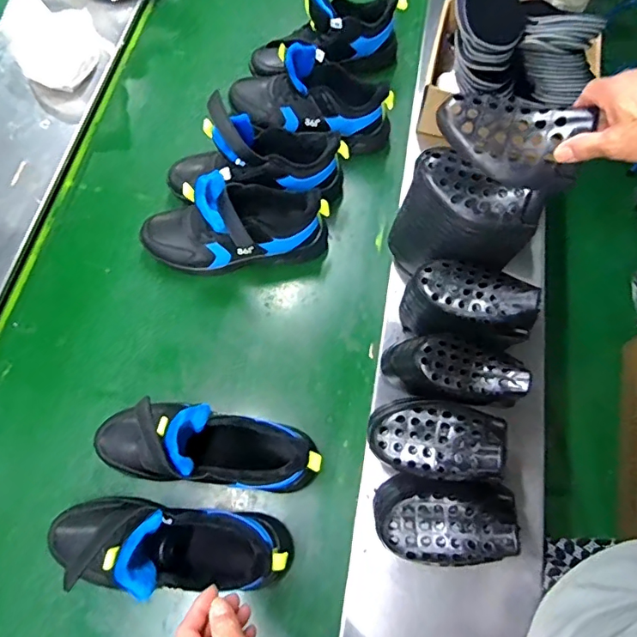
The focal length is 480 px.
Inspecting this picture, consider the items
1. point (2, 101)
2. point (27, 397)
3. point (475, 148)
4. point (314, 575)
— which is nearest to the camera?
point (475, 148)

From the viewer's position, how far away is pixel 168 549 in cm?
54.2

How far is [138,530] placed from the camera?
49.0 cm

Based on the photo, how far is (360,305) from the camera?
0.75 meters

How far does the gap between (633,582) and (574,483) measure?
96.2cm

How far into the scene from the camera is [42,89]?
891 millimetres

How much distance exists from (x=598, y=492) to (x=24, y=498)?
1362mm

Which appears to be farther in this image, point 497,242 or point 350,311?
point 350,311

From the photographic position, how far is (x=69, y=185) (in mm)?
835

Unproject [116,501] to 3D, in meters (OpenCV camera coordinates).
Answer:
(-0.257, 0.233, 0.610)

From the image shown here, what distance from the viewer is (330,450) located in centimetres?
67.9

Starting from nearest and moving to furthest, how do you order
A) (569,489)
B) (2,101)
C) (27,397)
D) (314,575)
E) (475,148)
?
(475,148), (314,575), (27,397), (2,101), (569,489)

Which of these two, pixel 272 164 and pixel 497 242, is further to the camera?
pixel 272 164

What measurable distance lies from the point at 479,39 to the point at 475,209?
0.26 m

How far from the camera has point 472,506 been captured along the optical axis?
491 mm

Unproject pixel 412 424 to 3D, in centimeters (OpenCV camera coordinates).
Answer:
(10.1, 11.4, 51.5)

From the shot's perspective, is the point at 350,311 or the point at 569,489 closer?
the point at 350,311

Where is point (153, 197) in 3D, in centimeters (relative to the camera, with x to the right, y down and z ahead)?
(-28.1, -20.5, 81.6)

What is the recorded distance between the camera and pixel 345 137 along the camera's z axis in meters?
0.85

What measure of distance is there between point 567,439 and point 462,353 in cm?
102.9

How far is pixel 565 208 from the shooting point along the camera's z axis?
1660 millimetres

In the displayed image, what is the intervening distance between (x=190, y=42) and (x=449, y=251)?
2.278 feet

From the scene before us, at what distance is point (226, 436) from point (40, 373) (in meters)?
0.31
